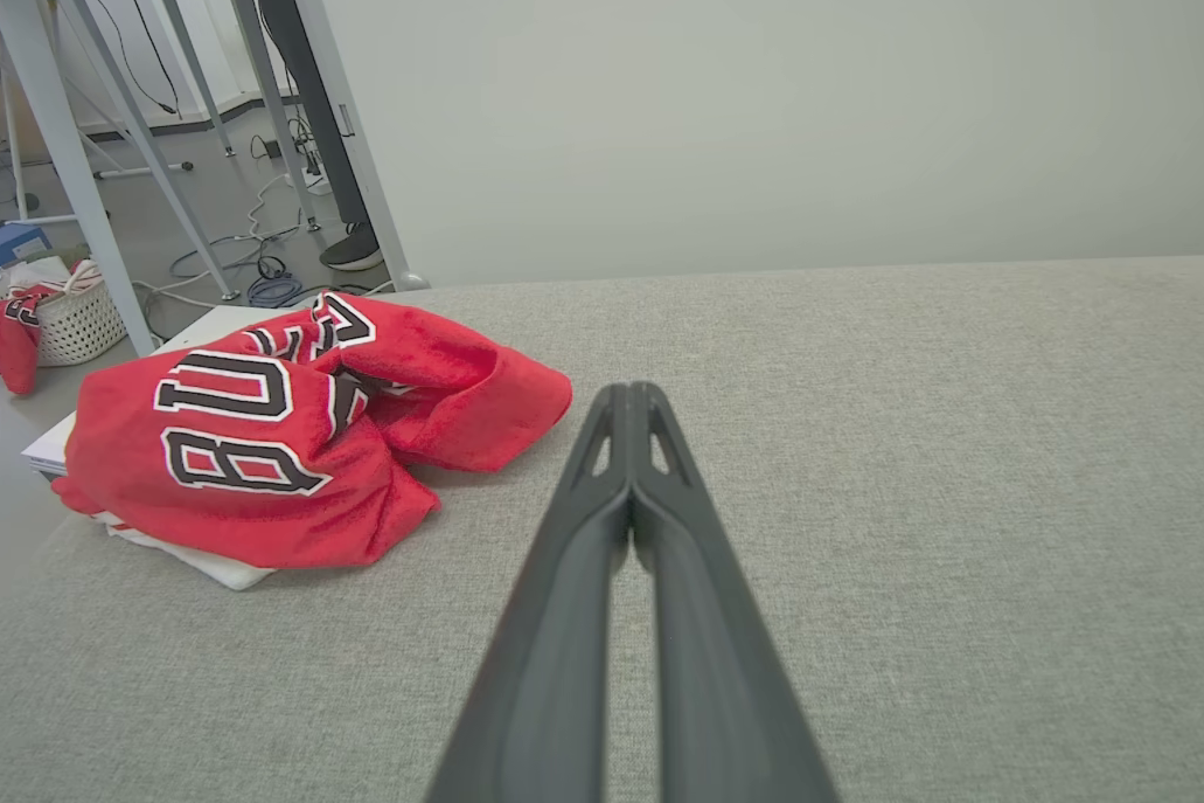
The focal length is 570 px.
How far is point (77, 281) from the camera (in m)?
1.079
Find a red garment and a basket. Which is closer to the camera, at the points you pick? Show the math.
Red garment: at (237, 436), depth ≈ 22.2 cm
Basket: at (81, 325), depth ≈ 107.8 cm
Compare the depths: 22.2 < 107.8
Closer: red garment
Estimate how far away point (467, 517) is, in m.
0.276
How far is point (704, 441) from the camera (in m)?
0.297
